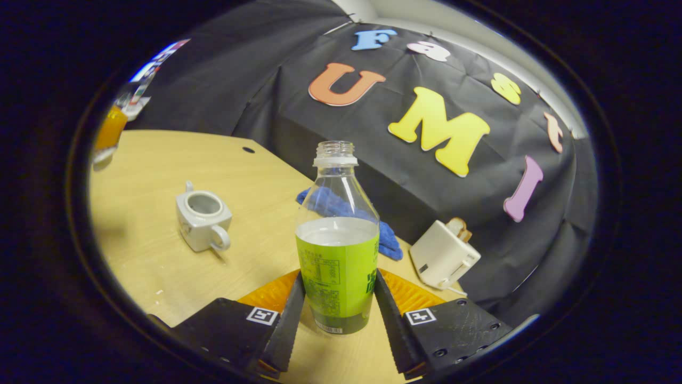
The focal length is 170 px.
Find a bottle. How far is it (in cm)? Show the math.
Location: (337, 224)
Opposite edges: (296, 234), (378, 240)
Size in pixels = sqrt((378 - 296)**2 + (240 - 234)**2) = 82 px
True size ~ 5.4 cm
Depth = focal length * true size / size in pixels = 170 * 5.4 / 82 = 11.2 cm
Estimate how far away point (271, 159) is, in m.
0.719
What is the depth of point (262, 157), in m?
0.694
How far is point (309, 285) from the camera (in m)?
0.109
